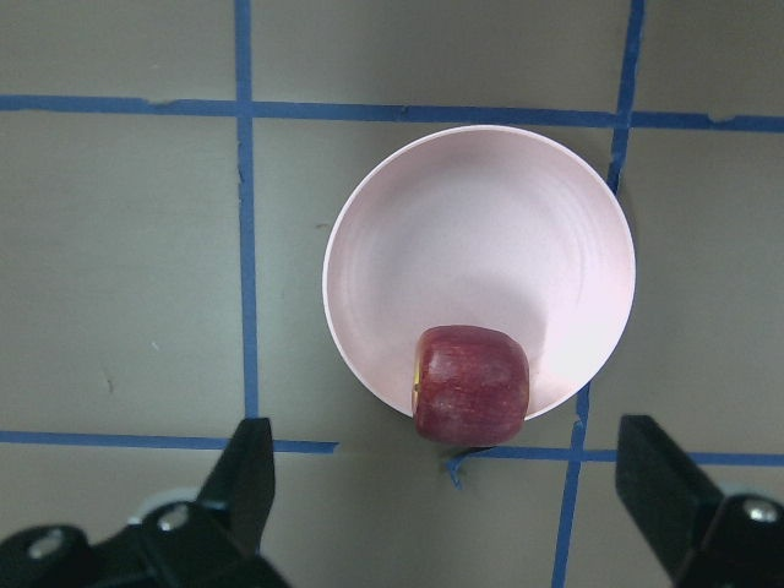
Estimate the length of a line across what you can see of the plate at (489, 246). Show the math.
Actual size: about 19.6 cm
Edges: (324, 268), (635, 274)
Apparent size = sqrt((635 - 324)^2 + (274 - 268)^2) = 311 px
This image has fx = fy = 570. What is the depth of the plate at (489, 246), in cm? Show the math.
Distance = focal length * actual size / apparent size = 570 * 19.6 / 311 = 35.9 cm
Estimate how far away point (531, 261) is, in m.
0.384
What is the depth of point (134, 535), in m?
0.096
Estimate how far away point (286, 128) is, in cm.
36.5
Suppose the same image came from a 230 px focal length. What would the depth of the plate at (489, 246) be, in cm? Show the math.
Distance = focal length * actual size / apparent size = 230 * 19.6 / 311 = 14.5 cm
